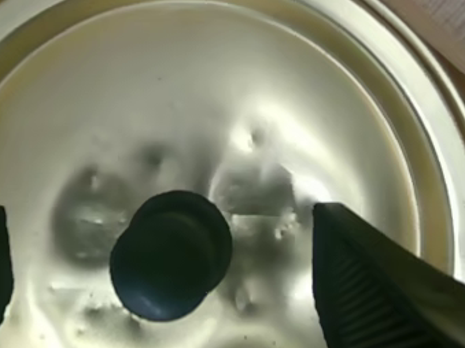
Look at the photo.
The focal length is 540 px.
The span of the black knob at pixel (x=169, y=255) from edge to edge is 25 mm.
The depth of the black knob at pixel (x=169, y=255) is 114 mm.
